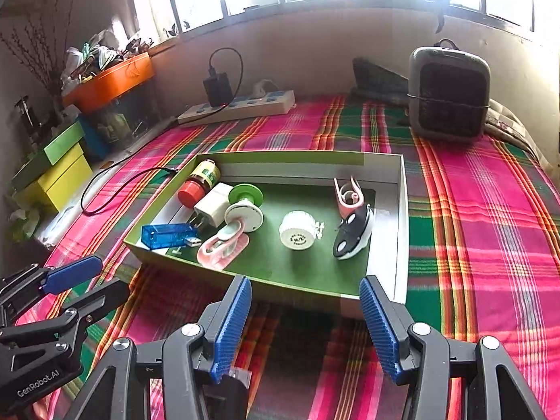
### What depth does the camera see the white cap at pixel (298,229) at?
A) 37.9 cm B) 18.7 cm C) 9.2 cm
B)

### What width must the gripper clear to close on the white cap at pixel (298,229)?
3.0 cm

